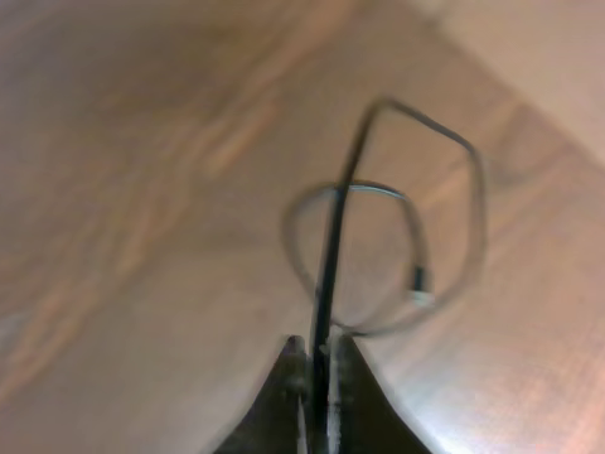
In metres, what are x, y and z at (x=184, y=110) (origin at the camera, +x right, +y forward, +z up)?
(-0.111, 0.388, 0.110)

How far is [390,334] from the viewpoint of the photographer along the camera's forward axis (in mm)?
372

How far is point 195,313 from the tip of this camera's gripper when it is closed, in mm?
285

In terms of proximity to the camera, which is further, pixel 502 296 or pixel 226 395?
pixel 502 296

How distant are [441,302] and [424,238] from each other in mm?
61

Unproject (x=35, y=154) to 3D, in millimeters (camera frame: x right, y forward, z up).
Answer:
(-240, 370, 65)

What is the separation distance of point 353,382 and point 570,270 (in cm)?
41.4

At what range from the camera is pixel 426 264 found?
38.5 centimetres

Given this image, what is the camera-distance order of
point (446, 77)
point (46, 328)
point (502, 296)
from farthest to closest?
point (446, 77)
point (502, 296)
point (46, 328)

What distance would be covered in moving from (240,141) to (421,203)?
0.184 meters

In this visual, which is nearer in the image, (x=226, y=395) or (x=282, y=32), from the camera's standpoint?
(x=226, y=395)

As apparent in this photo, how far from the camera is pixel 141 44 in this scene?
1.293 feet

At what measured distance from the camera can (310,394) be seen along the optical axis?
0.224 ft

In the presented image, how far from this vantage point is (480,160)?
1.331ft

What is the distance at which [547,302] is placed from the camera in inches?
15.34

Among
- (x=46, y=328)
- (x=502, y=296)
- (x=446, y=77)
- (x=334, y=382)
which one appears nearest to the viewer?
(x=334, y=382)

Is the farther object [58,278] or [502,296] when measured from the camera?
[502,296]

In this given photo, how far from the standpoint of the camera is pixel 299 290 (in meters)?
0.371

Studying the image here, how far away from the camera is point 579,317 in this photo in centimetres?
39.0

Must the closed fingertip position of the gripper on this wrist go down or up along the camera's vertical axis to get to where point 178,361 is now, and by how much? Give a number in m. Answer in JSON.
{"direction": "down", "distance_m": 0.081}

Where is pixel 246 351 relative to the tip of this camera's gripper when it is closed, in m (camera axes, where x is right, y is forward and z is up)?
(-0.051, 0.264, -0.074)

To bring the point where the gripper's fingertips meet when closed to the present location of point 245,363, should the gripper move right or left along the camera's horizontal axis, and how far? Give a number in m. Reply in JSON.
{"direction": "left", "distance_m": 0.051}

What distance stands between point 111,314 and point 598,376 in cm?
45.3

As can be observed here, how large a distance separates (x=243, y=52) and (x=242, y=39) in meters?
0.014

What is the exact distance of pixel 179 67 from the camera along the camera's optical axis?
1.292 ft

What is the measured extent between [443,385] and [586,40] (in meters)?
0.320

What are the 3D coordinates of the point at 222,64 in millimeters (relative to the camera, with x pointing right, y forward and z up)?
(-78, 398, 158)
